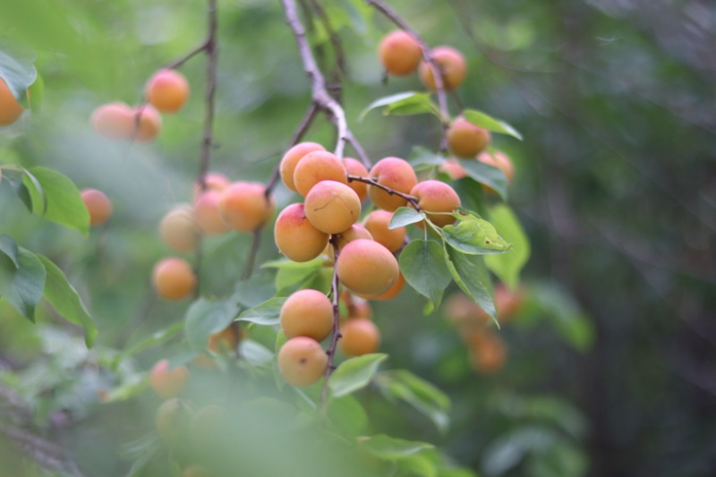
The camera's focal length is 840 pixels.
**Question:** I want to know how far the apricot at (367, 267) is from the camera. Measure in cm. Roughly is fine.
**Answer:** Approximately 44 cm.

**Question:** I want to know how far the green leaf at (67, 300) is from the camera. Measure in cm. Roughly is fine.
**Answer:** Approximately 53 cm.

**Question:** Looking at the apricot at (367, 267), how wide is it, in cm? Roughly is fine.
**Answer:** It's about 3 cm across.

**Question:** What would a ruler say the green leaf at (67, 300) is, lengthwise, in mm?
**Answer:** I make the green leaf at (67, 300) about 65 mm.

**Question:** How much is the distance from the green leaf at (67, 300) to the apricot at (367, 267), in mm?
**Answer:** They're about 208 mm apart.

